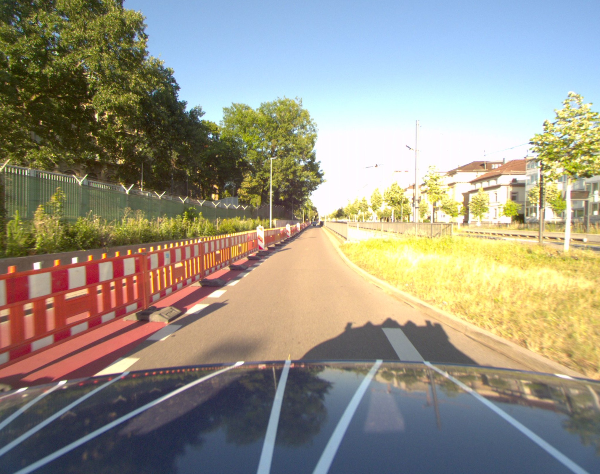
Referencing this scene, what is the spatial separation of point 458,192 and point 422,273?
3399 inches

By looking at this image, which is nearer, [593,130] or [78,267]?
[78,267]

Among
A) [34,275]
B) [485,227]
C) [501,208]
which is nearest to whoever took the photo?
[34,275]

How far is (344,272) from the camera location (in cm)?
884

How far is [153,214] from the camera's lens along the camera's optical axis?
14511 mm

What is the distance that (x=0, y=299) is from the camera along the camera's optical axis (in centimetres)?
254

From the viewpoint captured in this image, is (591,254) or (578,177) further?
(591,254)

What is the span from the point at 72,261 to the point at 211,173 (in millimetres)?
31691

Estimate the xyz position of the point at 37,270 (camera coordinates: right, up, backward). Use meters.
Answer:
(-6.20, -0.79, -6.11)

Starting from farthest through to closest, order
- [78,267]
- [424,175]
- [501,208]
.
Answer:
[501,208]
[424,175]
[78,267]

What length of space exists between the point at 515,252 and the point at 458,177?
8281 centimetres

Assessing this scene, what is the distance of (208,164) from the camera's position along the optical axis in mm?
38922

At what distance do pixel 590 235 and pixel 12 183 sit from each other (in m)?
31.7

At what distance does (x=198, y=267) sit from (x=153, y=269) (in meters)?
1.72

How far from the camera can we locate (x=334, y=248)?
15746mm

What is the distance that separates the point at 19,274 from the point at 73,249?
1.39 metres

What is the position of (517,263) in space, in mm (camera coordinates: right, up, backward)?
(6992, -836, -9073)

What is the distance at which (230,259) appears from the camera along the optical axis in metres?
8.69

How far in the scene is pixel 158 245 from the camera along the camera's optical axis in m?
10.3

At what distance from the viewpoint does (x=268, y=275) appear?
27.5 ft

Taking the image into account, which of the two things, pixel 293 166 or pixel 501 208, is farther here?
pixel 501 208

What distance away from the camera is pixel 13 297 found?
2.64m

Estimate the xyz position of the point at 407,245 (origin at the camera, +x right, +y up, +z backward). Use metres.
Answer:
(5.12, -0.40, -13.17)
